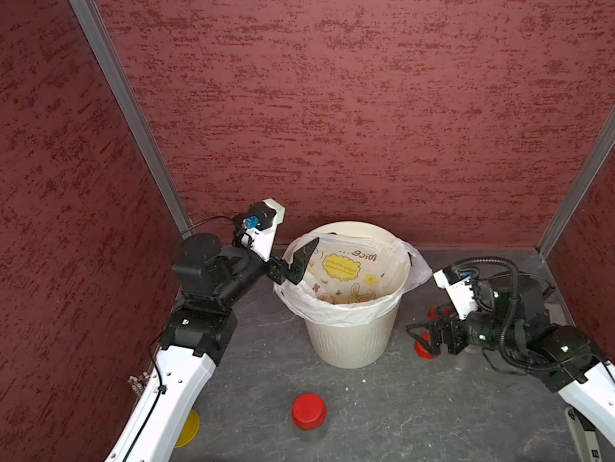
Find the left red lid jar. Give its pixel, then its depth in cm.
(310, 410), 75.8 cm
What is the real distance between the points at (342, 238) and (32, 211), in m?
0.590
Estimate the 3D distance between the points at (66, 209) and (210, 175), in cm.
41.2
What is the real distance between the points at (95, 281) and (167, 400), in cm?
50.4
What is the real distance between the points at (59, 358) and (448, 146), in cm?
100.3
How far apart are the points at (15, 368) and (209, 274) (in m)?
0.416
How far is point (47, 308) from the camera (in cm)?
67.0
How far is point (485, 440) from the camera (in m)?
0.852
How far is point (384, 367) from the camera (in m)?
0.962
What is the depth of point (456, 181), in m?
1.066
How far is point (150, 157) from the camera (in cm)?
98.4
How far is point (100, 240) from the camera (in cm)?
81.1
